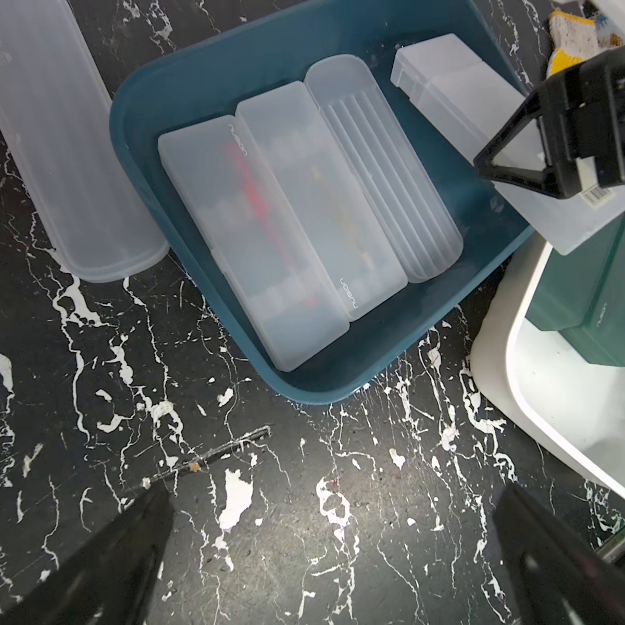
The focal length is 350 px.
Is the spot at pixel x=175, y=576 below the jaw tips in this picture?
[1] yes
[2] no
[1] yes
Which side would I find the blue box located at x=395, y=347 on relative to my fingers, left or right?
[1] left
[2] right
[2] right
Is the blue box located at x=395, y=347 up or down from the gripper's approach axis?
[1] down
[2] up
[1] down
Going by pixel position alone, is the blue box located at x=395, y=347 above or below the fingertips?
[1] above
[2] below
[1] above
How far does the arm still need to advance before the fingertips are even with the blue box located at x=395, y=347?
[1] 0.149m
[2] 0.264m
[1] 0.149m
